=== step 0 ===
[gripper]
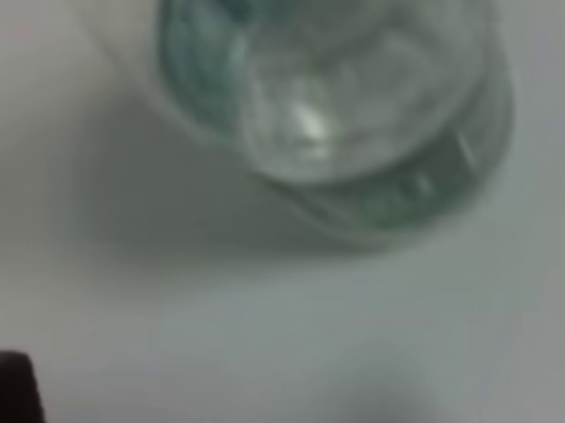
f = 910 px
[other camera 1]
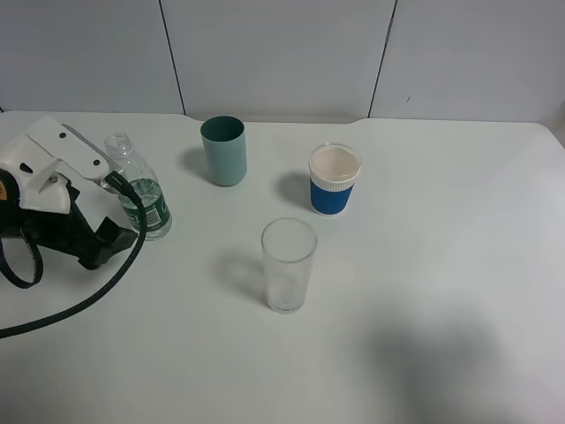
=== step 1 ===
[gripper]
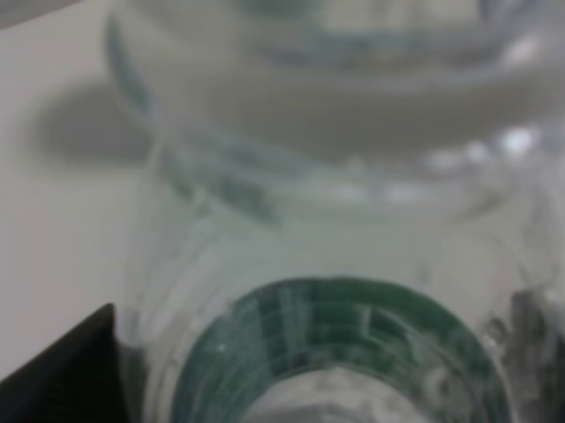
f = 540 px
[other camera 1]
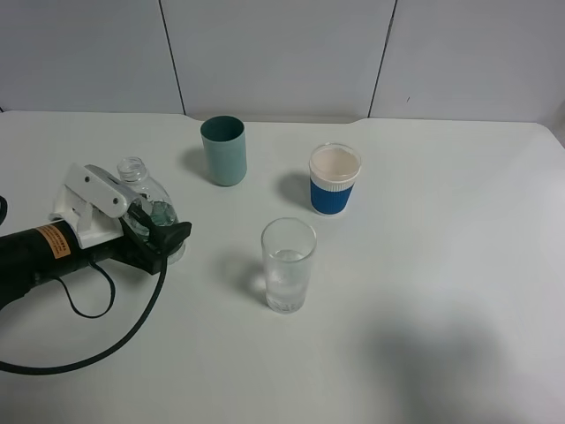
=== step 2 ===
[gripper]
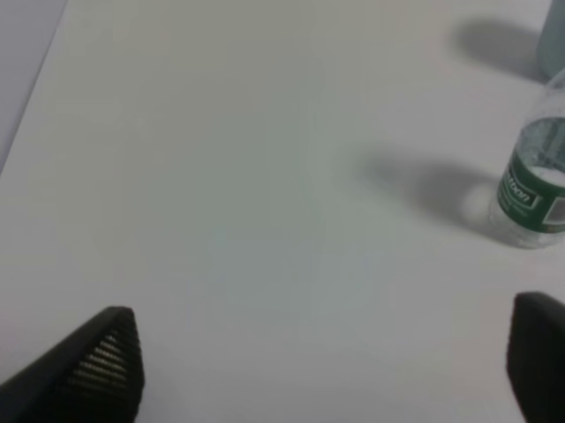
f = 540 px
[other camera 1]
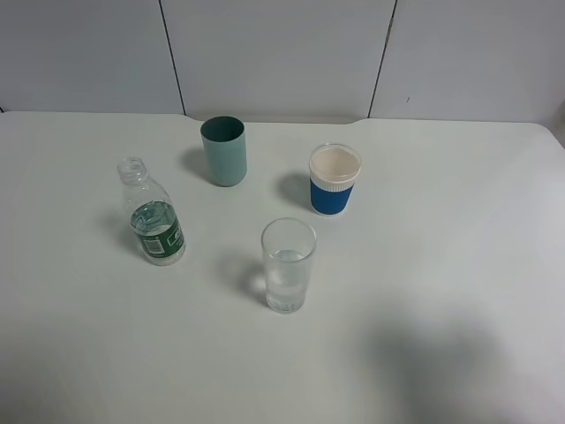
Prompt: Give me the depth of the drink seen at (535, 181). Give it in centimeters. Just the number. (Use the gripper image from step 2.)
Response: 33.0

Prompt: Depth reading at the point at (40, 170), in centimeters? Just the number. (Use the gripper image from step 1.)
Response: 22.3

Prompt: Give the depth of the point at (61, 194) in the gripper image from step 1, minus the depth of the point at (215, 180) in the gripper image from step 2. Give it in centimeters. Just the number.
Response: -23.1

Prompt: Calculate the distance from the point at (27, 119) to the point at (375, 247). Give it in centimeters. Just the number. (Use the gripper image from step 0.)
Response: 9.4

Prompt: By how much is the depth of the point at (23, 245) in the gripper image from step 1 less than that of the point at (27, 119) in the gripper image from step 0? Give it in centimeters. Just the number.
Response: 3.7

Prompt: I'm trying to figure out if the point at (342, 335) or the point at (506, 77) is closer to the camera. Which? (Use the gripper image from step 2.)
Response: point at (342, 335)

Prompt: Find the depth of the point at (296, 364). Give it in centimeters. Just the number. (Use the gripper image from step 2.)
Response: 33.7

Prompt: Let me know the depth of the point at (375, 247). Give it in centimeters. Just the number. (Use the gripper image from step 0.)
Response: 19.6

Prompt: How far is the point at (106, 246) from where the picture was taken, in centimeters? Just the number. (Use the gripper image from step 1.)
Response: 19.2

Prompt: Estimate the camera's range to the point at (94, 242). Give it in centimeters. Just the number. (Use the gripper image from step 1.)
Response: 19.4

